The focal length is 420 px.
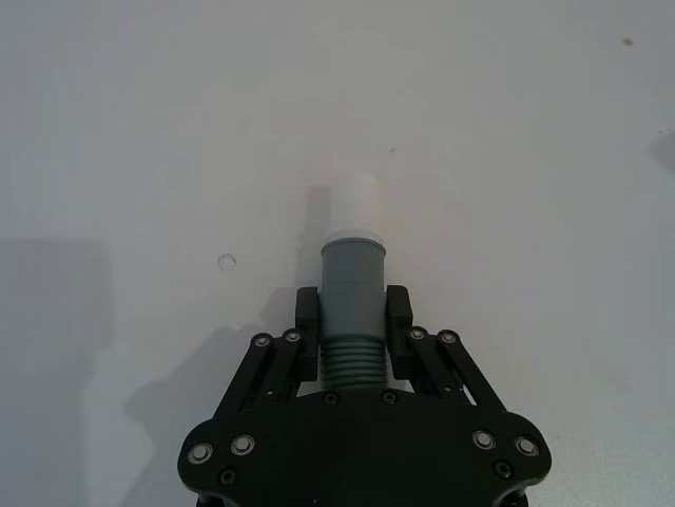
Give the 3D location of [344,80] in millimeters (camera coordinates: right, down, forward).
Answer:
(4, -89, 214)

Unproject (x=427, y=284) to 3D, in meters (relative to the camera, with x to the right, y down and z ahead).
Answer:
(0.038, 0.013, 0.175)

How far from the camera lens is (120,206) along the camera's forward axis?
18.3cm

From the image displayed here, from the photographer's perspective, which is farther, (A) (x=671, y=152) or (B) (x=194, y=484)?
(A) (x=671, y=152)

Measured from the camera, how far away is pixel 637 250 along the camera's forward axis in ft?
0.61

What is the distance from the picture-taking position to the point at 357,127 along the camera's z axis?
20.4 centimetres

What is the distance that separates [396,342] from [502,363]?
0.05 m

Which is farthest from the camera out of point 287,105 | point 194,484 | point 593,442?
point 287,105

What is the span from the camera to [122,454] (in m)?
0.14

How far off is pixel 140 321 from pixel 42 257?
52mm

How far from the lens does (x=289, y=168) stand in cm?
19.5

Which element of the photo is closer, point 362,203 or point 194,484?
point 194,484

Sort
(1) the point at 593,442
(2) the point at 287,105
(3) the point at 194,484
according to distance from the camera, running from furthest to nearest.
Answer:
(2) the point at 287,105, (1) the point at 593,442, (3) the point at 194,484

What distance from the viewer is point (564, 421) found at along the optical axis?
155mm

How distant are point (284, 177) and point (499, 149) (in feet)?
0.35

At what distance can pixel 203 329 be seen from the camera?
164 millimetres

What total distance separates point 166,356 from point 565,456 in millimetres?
154

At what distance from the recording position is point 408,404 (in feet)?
0.34

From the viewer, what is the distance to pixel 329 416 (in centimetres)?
10.0

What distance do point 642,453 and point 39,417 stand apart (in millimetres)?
221

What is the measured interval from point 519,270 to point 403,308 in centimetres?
6.2

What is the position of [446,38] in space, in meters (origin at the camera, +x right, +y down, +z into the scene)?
(0.060, -0.117, 0.224)

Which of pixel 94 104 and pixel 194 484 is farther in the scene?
pixel 94 104
